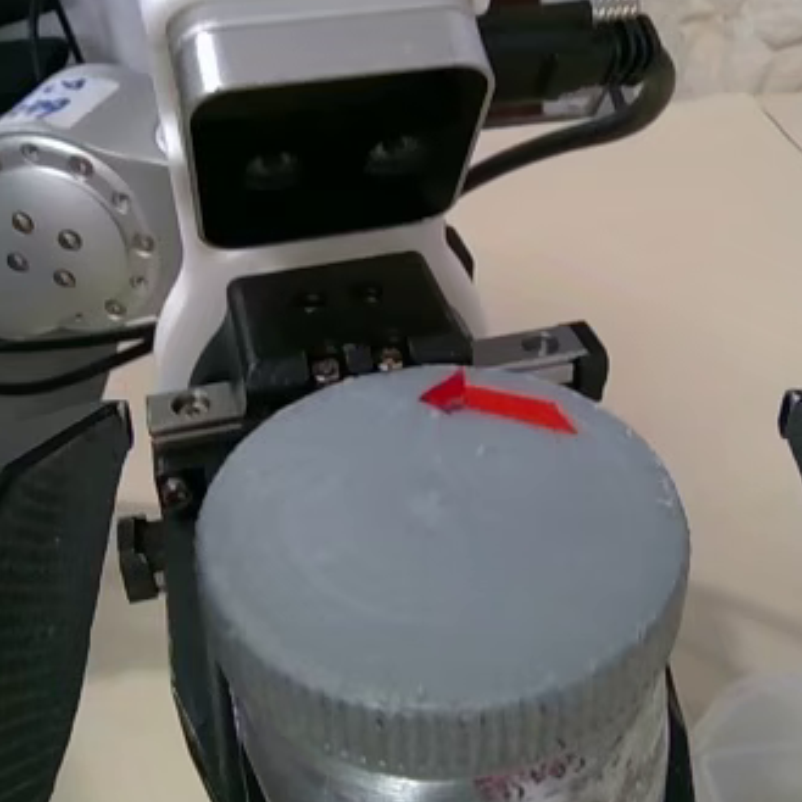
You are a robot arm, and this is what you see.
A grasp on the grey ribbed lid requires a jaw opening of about 1.7 in.
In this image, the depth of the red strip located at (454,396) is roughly 4.1 in.
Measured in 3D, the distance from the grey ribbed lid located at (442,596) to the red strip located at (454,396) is 1.0 in.
